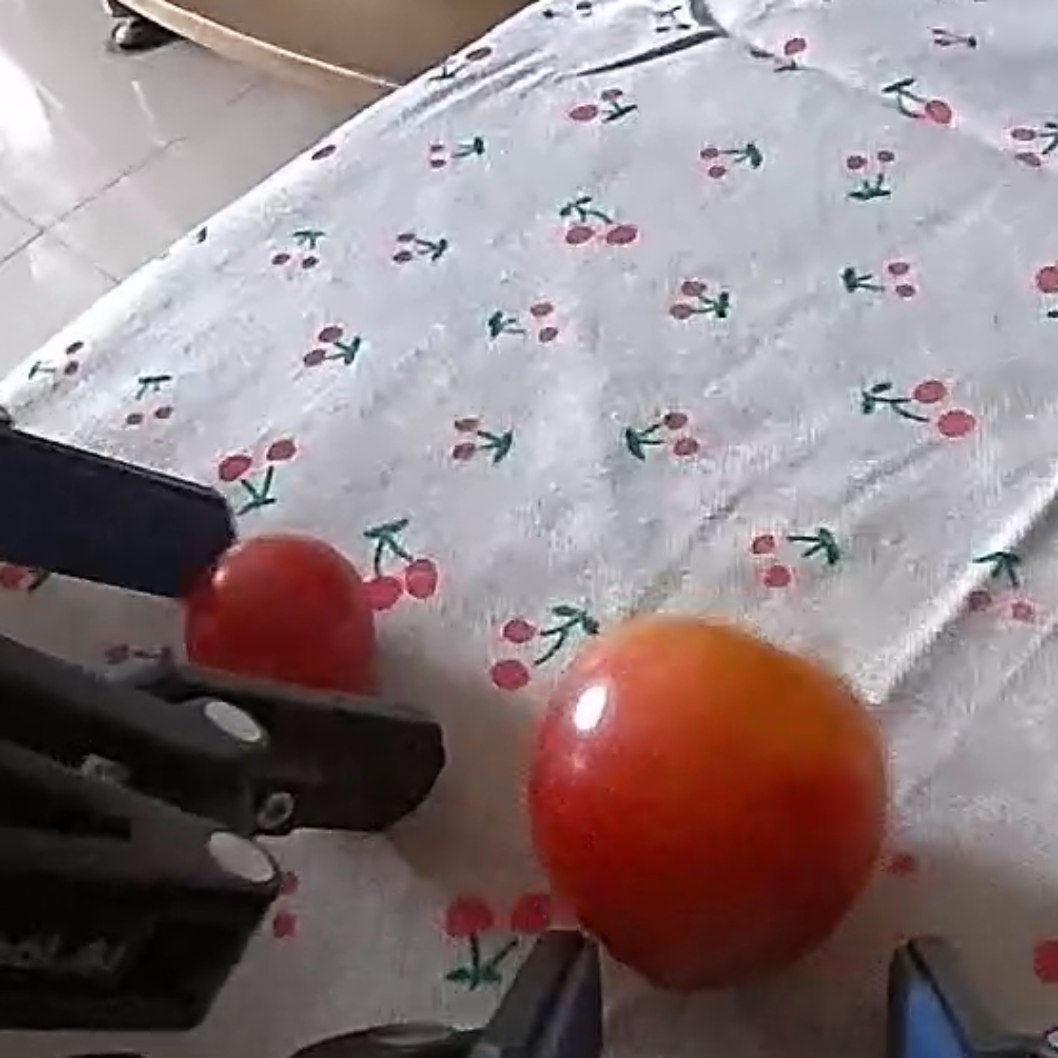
Q1. Does the small red tomato at pixel 703,775 lie within pixel columns 0 to width / 2?
A1. No.

Q2. If the camera pans steadily, which direction, right or left, makes the small red tomato at pixel 703,775 drop out of view soonest?
A2. Left.

